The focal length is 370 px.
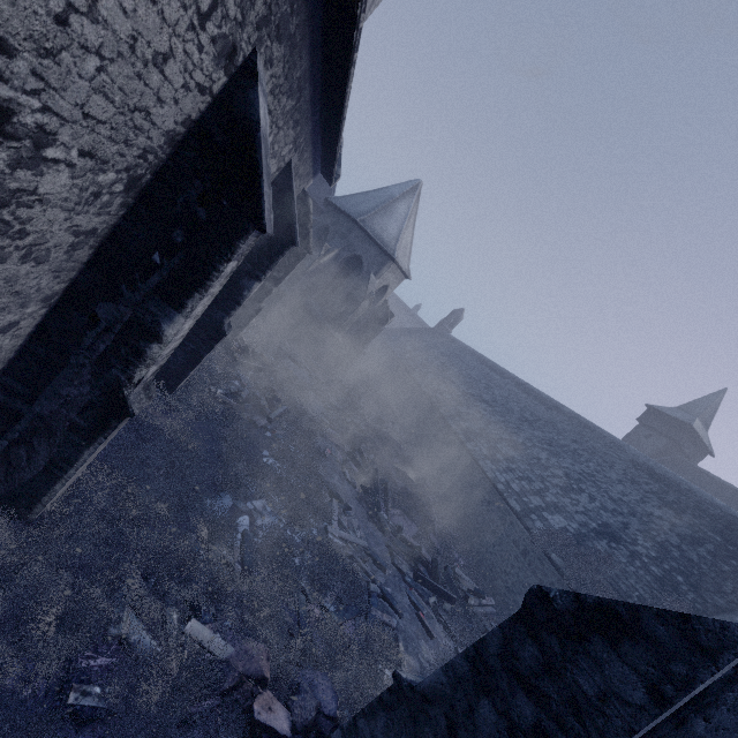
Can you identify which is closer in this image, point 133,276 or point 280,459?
point 133,276

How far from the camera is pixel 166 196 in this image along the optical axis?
3555 mm

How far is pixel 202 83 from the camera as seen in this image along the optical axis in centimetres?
304

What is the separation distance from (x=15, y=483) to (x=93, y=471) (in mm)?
1351

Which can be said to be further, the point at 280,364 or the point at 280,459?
the point at 280,364

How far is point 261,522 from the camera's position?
25.5 feet

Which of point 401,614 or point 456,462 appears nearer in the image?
point 401,614

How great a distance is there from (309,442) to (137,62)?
10923 millimetres

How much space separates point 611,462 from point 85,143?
22821 millimetres

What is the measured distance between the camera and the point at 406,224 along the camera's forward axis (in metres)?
21.3

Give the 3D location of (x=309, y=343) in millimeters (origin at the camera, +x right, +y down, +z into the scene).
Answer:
(-3395, -1483, 21094)

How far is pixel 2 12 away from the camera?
1523 mm

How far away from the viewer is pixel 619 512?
15281 millimetres

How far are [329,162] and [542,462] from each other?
1702 centimetres

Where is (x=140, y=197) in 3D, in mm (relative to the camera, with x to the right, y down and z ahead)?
(-2188, -1637, 3527)

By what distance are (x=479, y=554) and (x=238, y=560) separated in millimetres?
12302

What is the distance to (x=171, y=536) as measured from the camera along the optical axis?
557 centimetres

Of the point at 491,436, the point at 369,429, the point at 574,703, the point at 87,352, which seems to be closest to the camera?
the point at 574,703

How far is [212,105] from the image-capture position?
3.38 meters

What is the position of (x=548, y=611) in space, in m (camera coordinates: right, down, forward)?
(1.72, 2.32, 3.53)

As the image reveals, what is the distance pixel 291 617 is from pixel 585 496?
49.4 feet

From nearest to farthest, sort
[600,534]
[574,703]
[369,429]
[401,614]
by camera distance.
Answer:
[574,703] → [401,614] → [600,534] → [369,429]

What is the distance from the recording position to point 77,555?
4.54m
